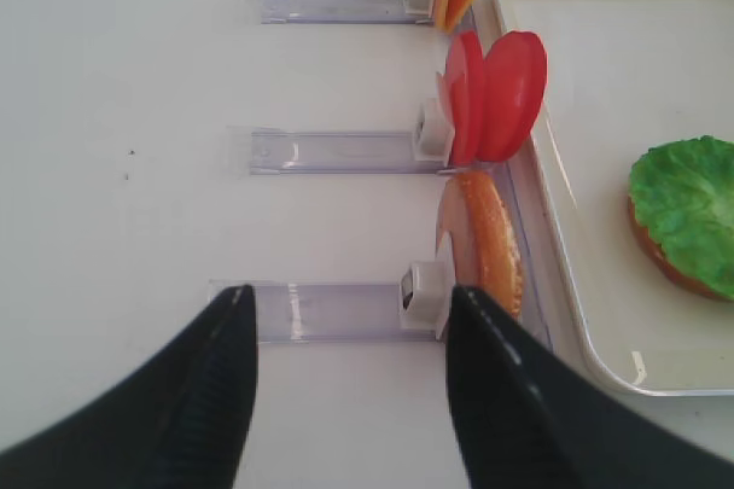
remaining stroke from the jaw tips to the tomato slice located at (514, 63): 24.2 cm.
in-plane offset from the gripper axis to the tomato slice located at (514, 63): 9.8 cm right, 0.4 cm up.
